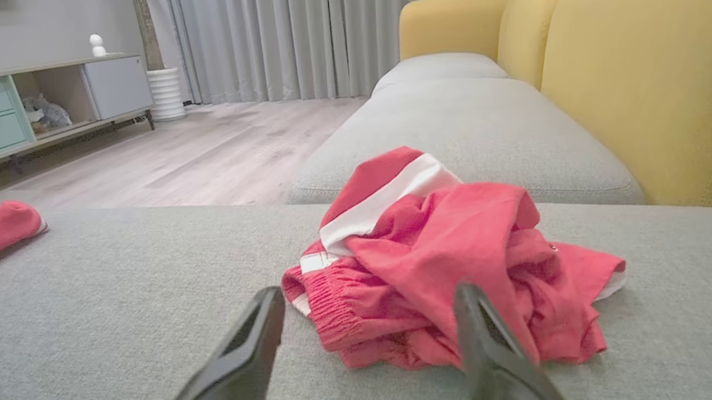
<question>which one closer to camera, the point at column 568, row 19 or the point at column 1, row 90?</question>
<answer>The point at column 568, row 19 is closest.</answer>
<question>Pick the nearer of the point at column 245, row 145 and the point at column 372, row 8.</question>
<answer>The point at column 245, row 145 is closer.</answer>
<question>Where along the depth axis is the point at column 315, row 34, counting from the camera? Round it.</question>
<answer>Roughly 12 feet from the viewpoint.</answer>
